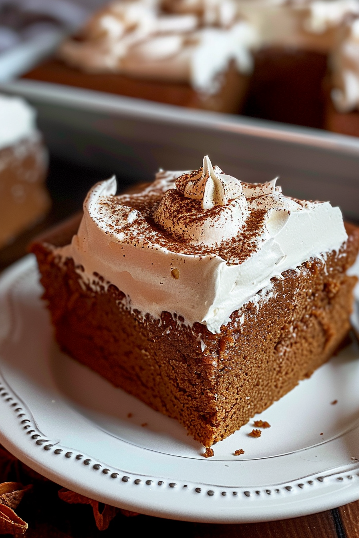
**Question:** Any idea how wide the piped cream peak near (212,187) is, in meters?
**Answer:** 0.016 meters.

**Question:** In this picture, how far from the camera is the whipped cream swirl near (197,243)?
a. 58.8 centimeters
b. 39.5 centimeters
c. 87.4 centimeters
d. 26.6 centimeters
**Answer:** d. 26.6 centimeters

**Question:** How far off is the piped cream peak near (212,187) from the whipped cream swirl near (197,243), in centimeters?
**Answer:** 1.8 centimeters.

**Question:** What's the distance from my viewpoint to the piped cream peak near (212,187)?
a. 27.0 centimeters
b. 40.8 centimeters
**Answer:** a. 27.0 centimeters

